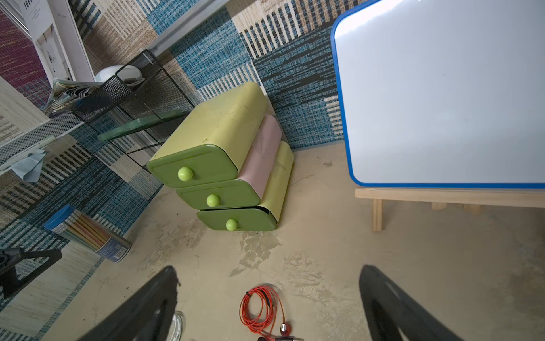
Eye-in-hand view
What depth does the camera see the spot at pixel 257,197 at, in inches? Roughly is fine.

15 inches

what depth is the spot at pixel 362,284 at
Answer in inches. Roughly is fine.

4 inches

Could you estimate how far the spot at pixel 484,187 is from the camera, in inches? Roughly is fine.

8 inches

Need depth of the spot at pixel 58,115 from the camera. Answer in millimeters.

558 millimeters

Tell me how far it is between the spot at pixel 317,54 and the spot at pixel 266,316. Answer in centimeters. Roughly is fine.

49 centimeters

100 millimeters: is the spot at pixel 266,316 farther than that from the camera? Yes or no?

yes

